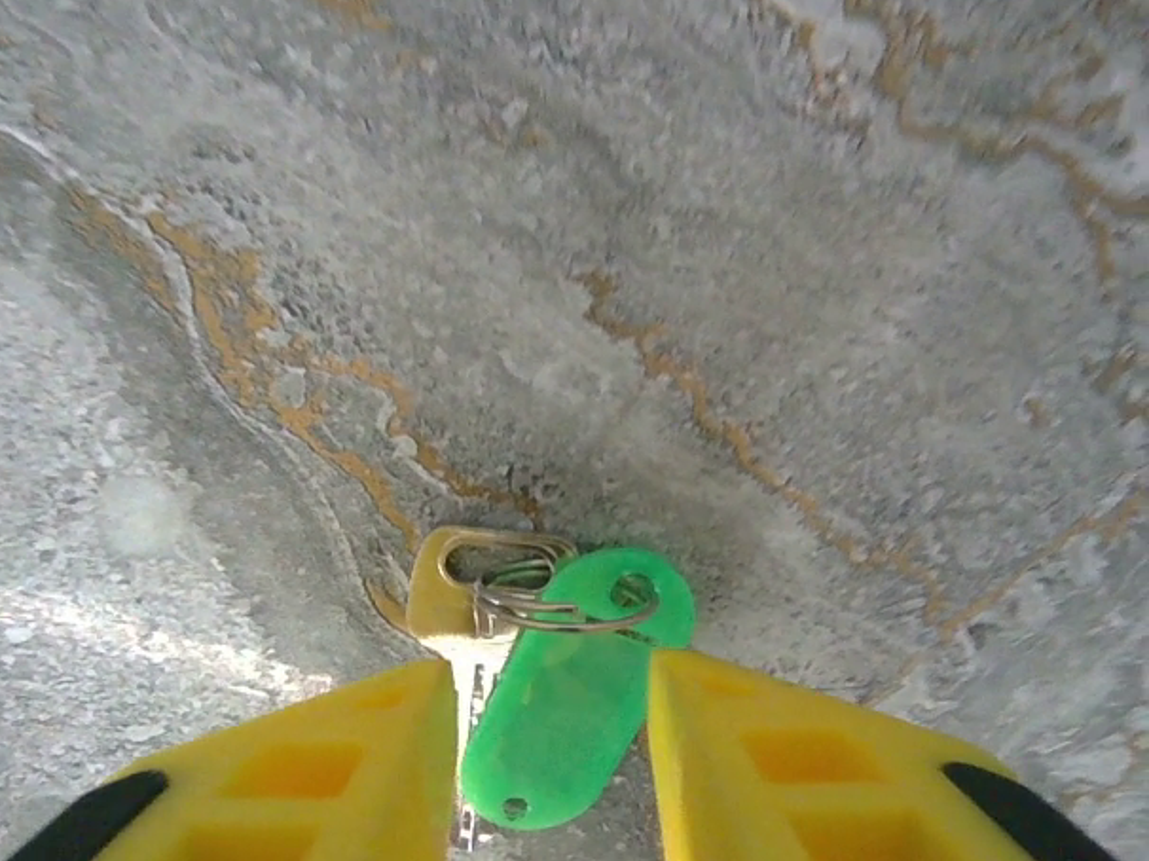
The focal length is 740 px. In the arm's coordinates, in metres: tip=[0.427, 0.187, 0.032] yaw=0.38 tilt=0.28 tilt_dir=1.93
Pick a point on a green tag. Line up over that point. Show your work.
Green tag: at (562, 721)
Spot straight below the gripper: (552, 666)
Offset right in the image ≈ 0.001 m
Offset up in the image ≈ -0.007 m
Image right, in the arm's axes = (cos(yaw), sin(yaw)) = (cos(0.38), sin(0.38)) = (0.929, 0.371)
Image up, in the arm's axes = (-sin(yaw), cos(yaw)) = (-0.371, 0.929)
Move = offset right × image right + offset up × image up = 0.001 × (0.929, 0.371) + (-0.007) × (-0.371, 0.929) = (0.004, -0.006) m
Target = tip + move = (0.427, 0.187) + (0.004, -0.006) = (0.431, 0.181) m
Length of the move = √(0.004² + (-0.006)²) = 0.007 m
Already lined up (within 0.02 m)? 0.007 < 0.02, so yes
